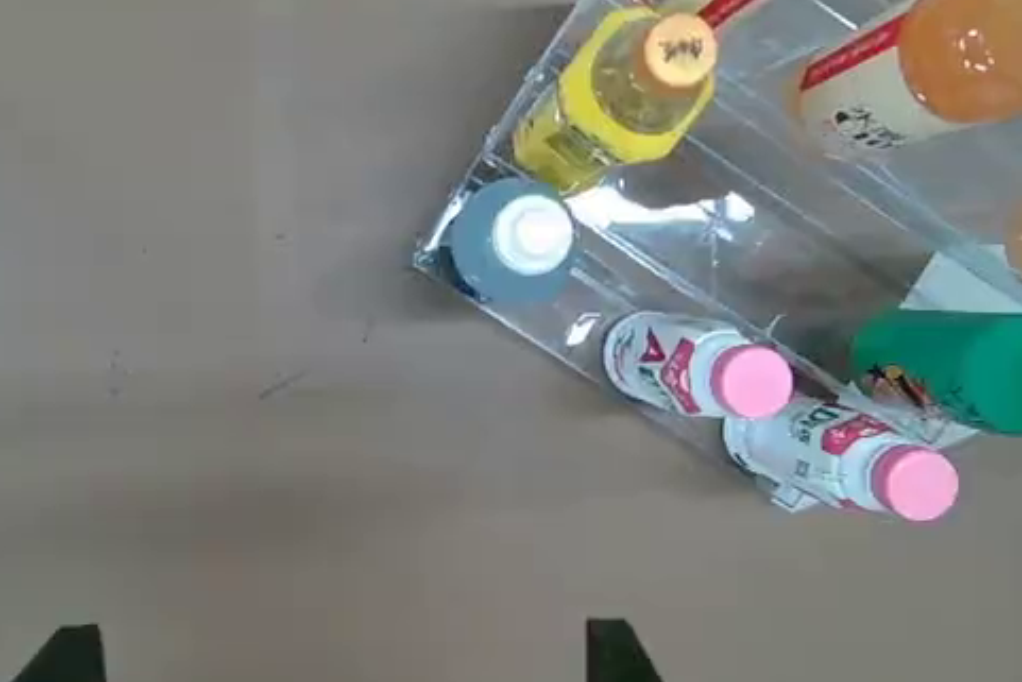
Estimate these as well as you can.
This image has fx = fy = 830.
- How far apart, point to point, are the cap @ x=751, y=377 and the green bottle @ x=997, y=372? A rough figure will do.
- They're about 12 cm apart.
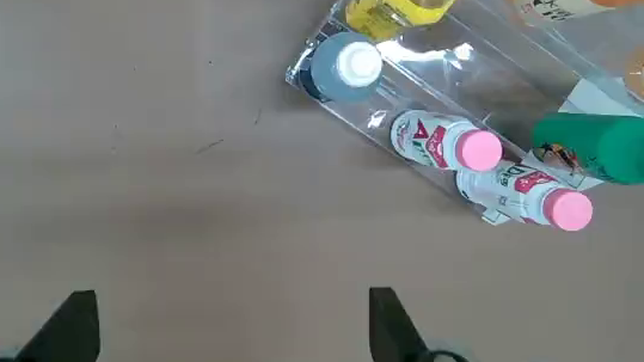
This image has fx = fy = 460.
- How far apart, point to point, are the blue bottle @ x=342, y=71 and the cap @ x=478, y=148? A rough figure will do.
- They're about 15 cm apart.
